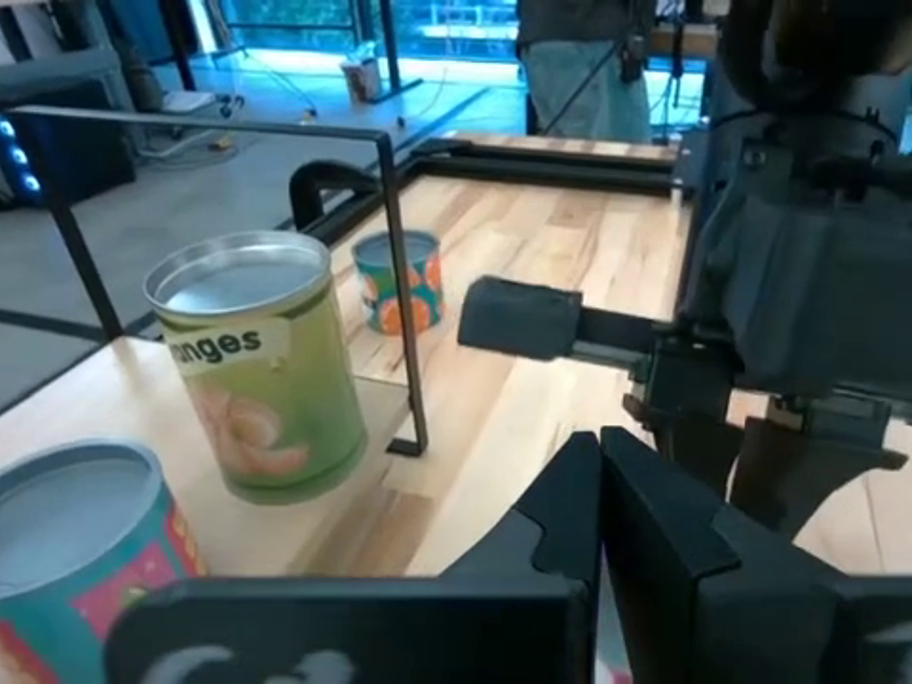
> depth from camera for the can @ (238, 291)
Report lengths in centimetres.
22.4 centimetres
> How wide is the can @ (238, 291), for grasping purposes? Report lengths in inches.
2.4 inches
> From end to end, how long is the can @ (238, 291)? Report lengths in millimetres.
114 millimetres
